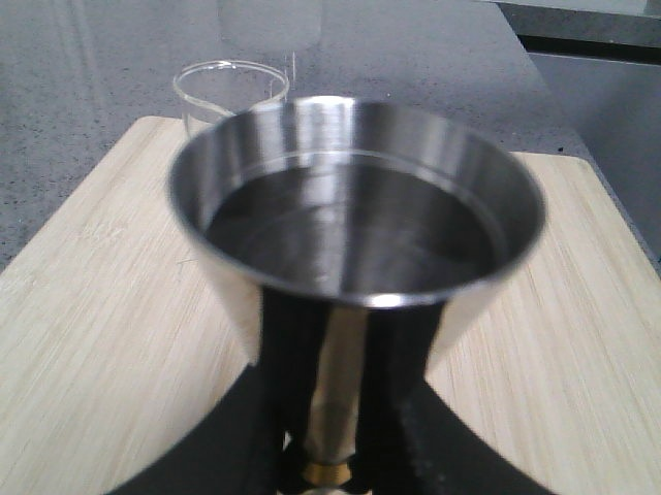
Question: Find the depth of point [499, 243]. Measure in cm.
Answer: The camera is 9.0 centimeters from point [499, 243].

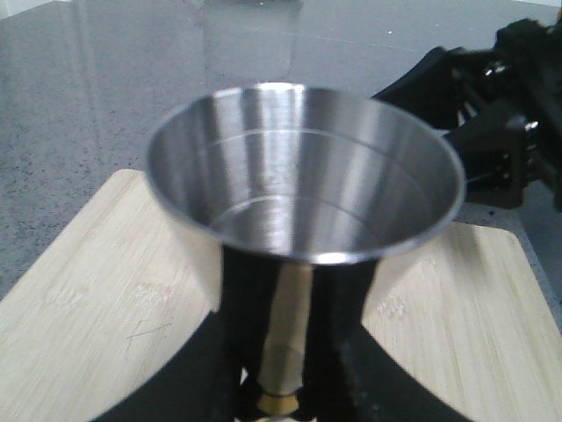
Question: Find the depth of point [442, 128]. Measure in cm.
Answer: The camera is 29.0 centimeters from point [442, 128].

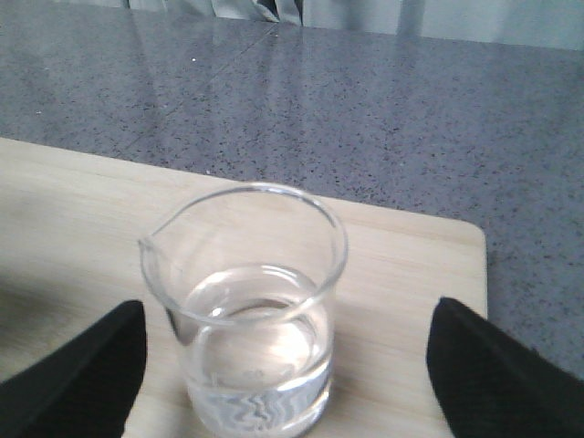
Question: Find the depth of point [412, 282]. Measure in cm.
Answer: The camera is 17.8 centimeters from point [412, 282].

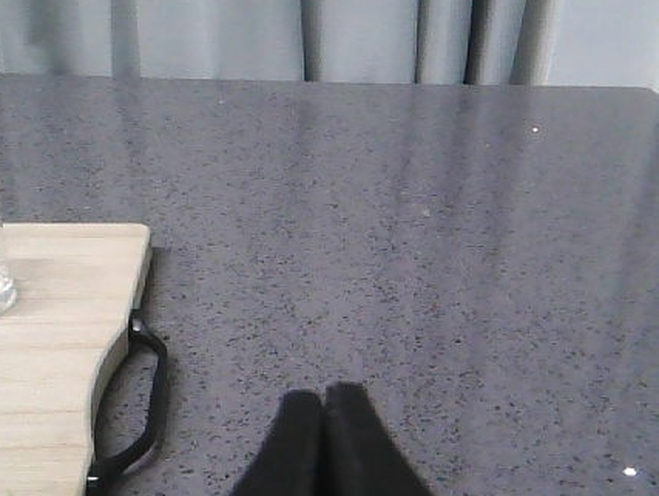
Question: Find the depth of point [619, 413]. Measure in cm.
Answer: The camera is 35.0 centimeters from point [619, 413].

